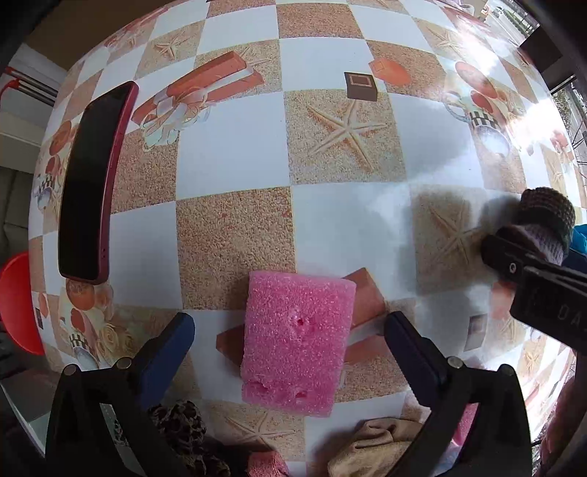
Question: The surface at (x=392, y=108): more than 80 millimeters from the lens or not?
Answer: Yep.

Question: What's the range from the camera to the surface at (x=298, y=420), in millimeters?
Answer: About 113 millimeters.

Question: Work out how far the surface at (x=172, y=148) is from the camera's viewpoint. (Unit: millimeters)
Answer: About 117 millimeters.

Question: For the log: distance between the surface at (x=298, y=420) and the surface at (x=422, y=414), in millimeters?
Answer: About 90 millimeters.

Question: The surface at (x=356, y=356) to the surface at (x=147, y=124), how far, in millimeters?
Answer: About 202 millimeters.

